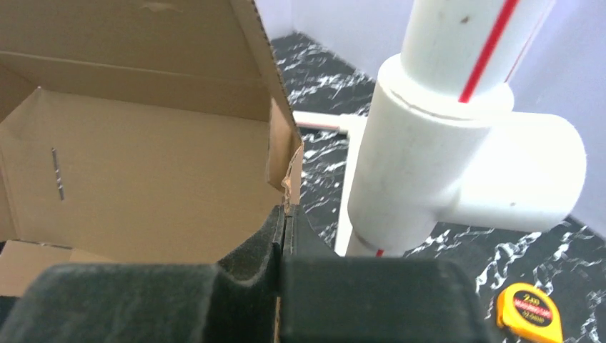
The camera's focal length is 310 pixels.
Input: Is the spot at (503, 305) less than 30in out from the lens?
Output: yes
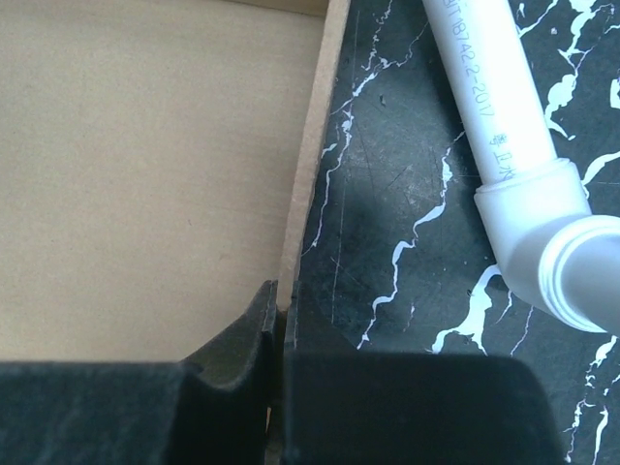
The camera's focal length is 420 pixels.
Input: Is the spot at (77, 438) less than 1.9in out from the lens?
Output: yes
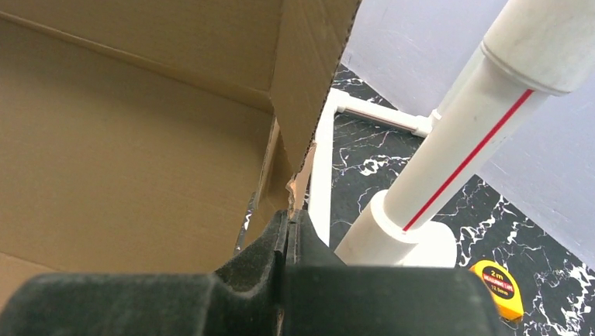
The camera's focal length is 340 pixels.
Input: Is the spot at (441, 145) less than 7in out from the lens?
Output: yes
